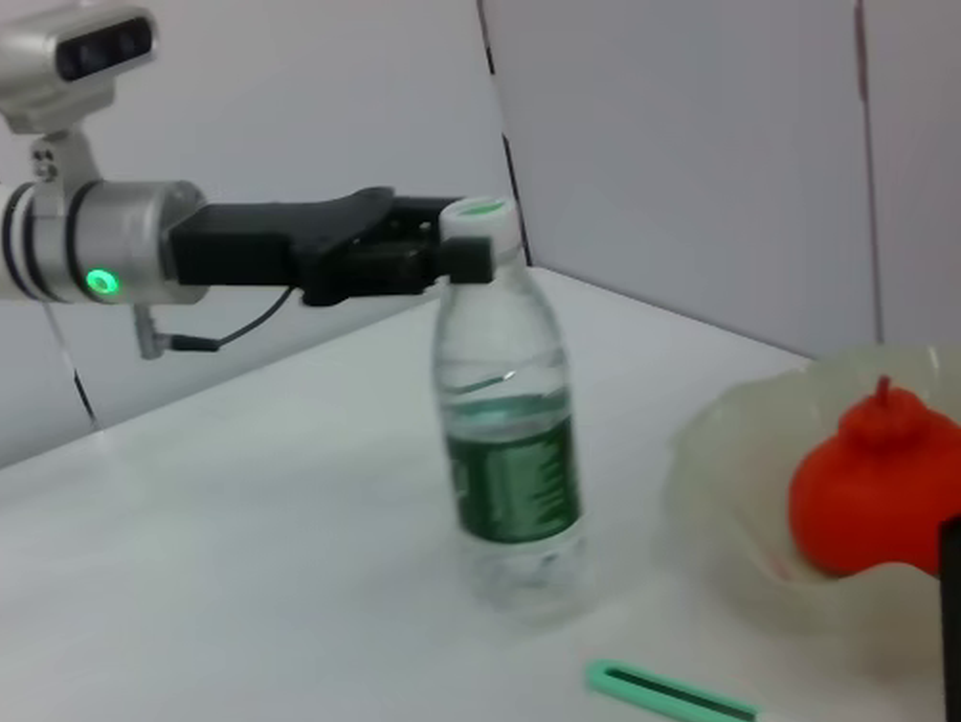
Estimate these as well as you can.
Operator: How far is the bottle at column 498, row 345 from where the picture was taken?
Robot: 19.3 inches
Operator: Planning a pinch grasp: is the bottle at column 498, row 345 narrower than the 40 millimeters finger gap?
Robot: no
